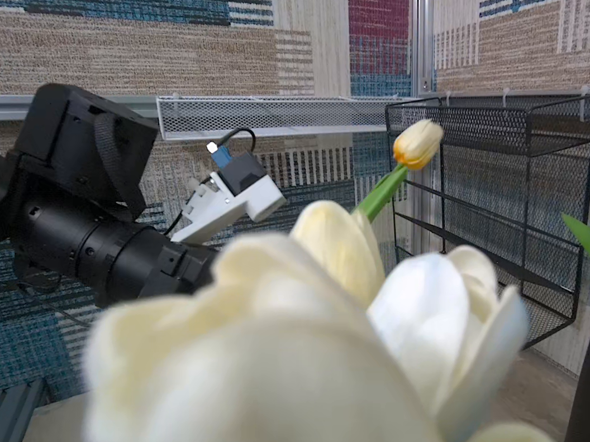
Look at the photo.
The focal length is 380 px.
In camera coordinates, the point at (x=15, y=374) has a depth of 70.2 cm.
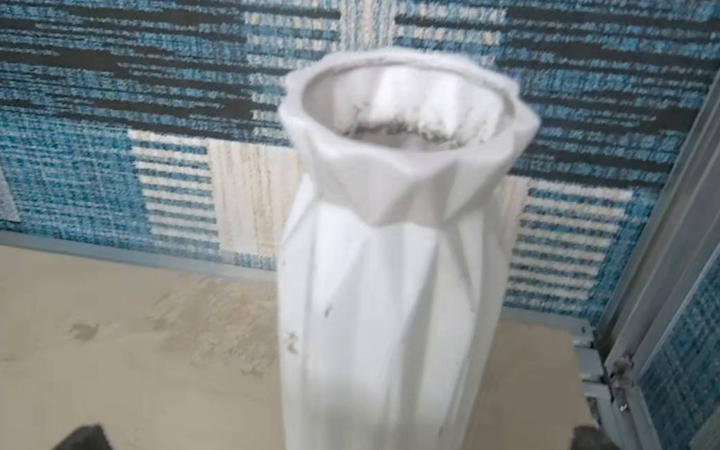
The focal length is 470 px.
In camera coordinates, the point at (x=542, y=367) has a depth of 36.1 cm.
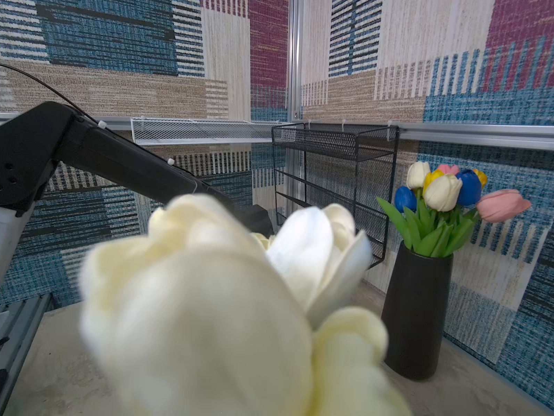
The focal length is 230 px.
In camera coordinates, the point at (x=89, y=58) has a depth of 51.5 cm.
